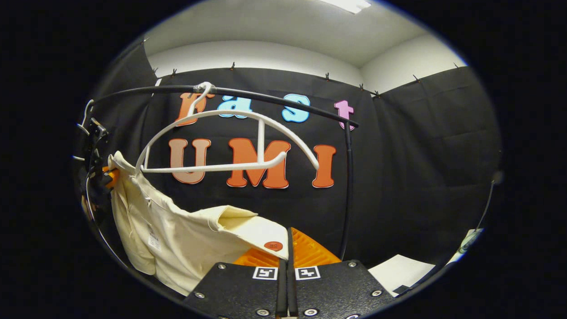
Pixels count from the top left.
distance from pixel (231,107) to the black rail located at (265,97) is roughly 68.6cm
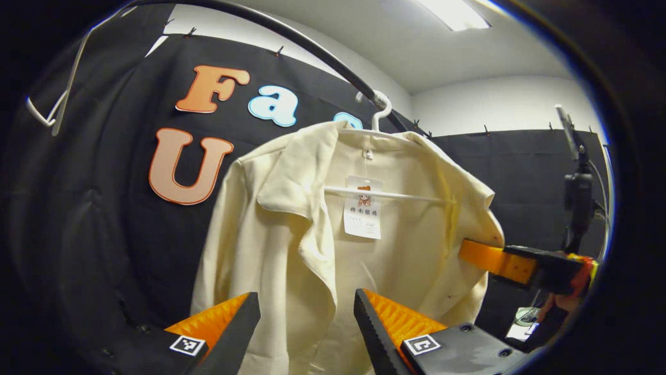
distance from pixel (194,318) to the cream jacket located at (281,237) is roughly 13.5cm
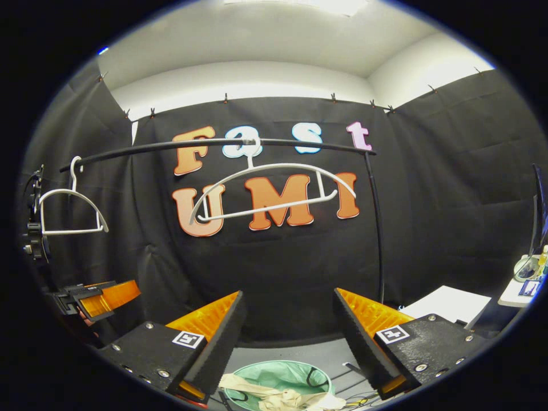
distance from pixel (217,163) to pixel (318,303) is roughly 121.3cm
